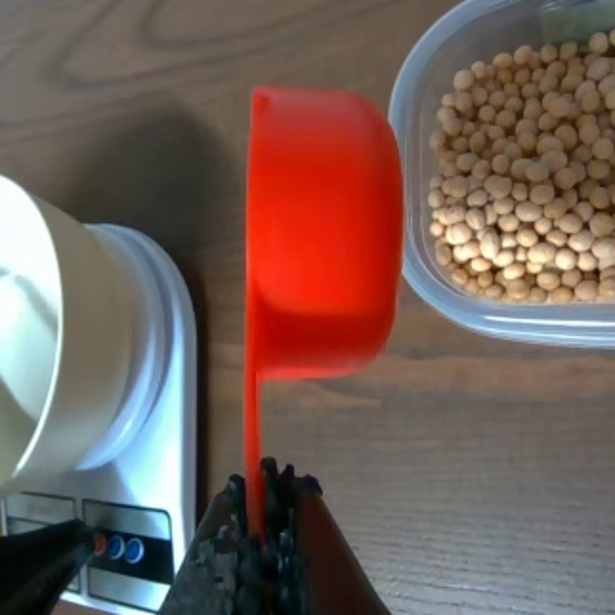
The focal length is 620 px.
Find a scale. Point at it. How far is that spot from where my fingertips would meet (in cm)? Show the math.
Where the fingertips would meet: at (246, 543), depth ~ 9.5 cm
Scale: at (128, 489), depth ~ 33.4 cm
Forward = object depth - fingertip depth = 33.4 - 9.5 = 23.9 cm
Right of the fingertips ~ -6.4 cm
Down from the fingertips ~ 5.9 cm
Straight-line distance = sqrt(forward**2 + right**2 + down**2) = sqrt(23.9**2 + (-6.4)**2 + 5.9**2) = 25.4 cm
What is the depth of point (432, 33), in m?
0.213
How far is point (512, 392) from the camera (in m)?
0.253
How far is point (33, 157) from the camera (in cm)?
45.9
